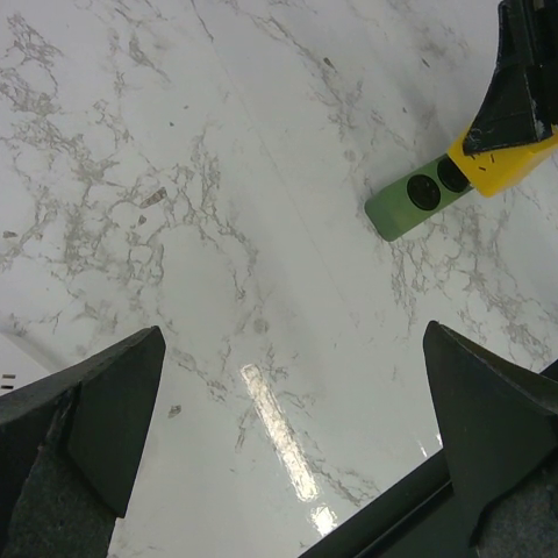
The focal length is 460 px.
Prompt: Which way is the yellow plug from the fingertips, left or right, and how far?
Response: right 171 mm

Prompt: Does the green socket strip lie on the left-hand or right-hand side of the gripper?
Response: right

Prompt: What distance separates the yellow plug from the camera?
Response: 391 mm

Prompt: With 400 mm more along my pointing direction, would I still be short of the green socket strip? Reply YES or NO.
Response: NO

